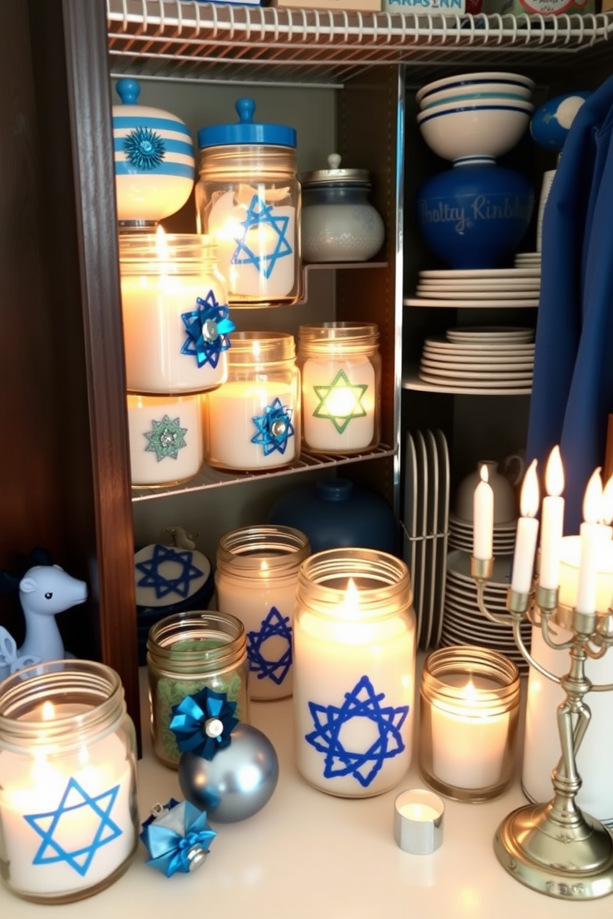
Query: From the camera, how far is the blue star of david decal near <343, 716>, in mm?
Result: About 950 mm.
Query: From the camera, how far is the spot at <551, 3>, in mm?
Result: About 1062 mm.
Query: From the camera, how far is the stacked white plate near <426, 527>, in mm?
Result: About 1138 mm.
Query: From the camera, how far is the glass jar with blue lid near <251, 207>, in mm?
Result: About 1044 mm.
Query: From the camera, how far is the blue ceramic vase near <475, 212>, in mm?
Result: About 1091 mm.
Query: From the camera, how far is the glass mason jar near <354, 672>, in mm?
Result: About 944 mm.
